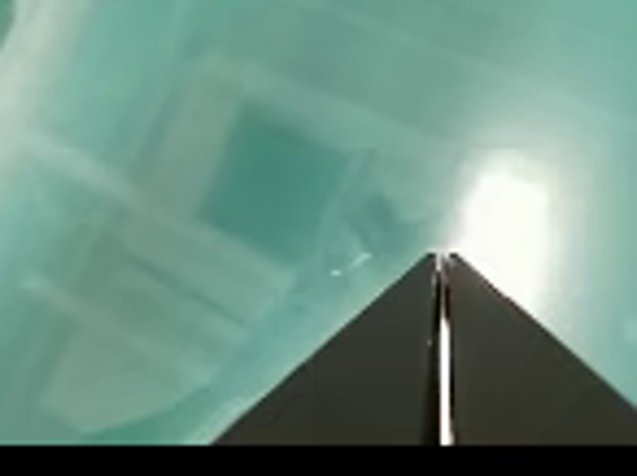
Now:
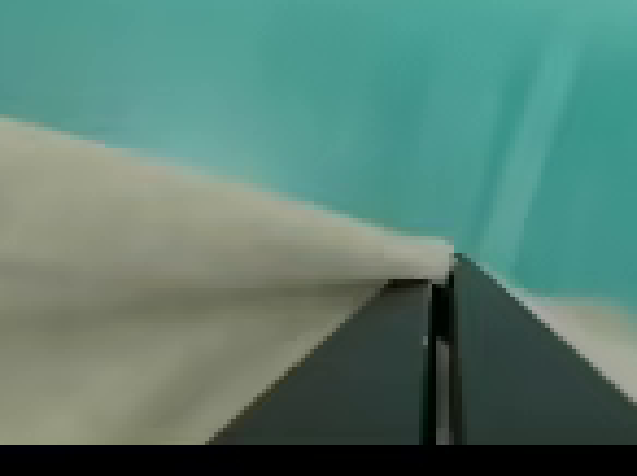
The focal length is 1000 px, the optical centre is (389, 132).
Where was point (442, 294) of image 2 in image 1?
on the gripper
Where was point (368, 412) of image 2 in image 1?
on the gripper
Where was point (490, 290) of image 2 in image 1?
on the gripper
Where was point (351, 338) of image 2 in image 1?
on the gripper
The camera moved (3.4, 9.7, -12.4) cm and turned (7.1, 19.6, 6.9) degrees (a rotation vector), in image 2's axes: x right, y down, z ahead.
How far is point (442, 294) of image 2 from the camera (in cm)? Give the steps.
Match in image 1: it moves with the camera, so can't triangulate
Depth ≈ 15.0 cm
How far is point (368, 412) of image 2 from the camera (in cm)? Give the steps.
Match in image 1: it moves with the camera, so can't triangulate
Depth ≈ 11.1 cm
